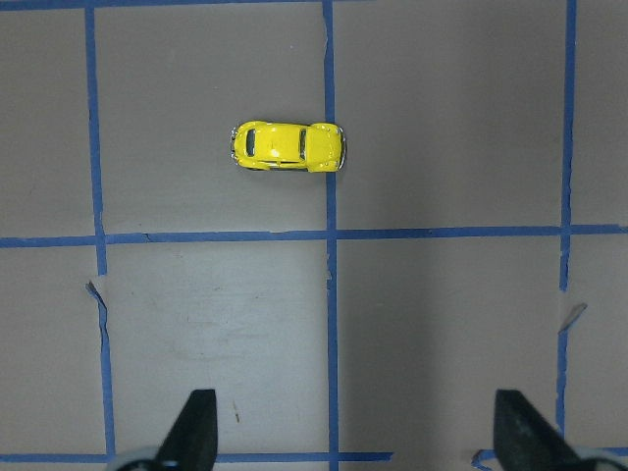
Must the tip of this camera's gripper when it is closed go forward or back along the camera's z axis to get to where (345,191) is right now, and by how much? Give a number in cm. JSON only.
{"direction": "forward", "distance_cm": 30.7}

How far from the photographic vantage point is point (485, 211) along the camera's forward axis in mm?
467

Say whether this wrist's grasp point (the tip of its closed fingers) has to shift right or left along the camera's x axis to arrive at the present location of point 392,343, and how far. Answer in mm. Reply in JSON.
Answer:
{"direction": "right", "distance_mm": 67}

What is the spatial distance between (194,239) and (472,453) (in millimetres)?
373

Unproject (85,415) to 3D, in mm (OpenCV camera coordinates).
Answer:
(-247, 191, 487)

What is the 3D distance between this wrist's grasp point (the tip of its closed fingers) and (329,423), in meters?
0.354

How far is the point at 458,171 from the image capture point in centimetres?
46.4

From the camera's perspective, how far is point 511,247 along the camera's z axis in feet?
1.543

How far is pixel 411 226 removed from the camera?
469 mm

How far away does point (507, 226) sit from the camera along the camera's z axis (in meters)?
0.468

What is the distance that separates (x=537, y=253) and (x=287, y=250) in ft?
0.849

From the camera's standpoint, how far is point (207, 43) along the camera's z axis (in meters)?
0.456

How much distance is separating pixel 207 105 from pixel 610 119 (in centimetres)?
40.9

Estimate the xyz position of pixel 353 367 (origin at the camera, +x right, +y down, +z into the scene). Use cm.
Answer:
(3.9, 13.8, 48.1)

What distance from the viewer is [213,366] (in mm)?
482

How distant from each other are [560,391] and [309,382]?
266 millimetres

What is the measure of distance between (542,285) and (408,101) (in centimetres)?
23.5

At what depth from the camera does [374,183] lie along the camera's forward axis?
0.467 m

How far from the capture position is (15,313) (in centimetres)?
47.8

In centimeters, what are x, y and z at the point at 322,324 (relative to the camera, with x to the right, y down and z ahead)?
(0.6, 9.1, 47.8)

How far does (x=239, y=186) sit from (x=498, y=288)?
0.289 metres

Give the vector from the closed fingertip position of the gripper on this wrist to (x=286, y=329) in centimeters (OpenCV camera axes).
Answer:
(-4.5, 3.9, 31.8)
